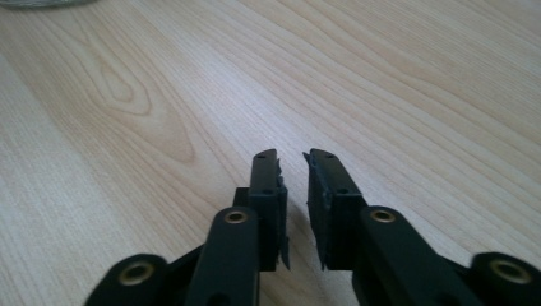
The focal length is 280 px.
| point column 51, row 214 vs point column 52, row 100 closest | point column 51, row 214 |
| closest to lens, point column 406, row 54 or point column 475, row 142 | point column 475, row 142 |
| measured distance point column 387, row 171 to point column 52, row 100 | 0.17 meters |
| point column 387, row 171 distance to camera | 0.13 meters |
| point column 200, row 143 distance to camera | 0.13 meters |
| line length point column 406, row 54 to point column 475, row 142 | 0.07 meters |
| estimated 3D distance, point column 200, row 143 to point column 51, row 214 | 0.07 meters |
| lens-to-point column 287, row 87 distance | 0.15 meters |
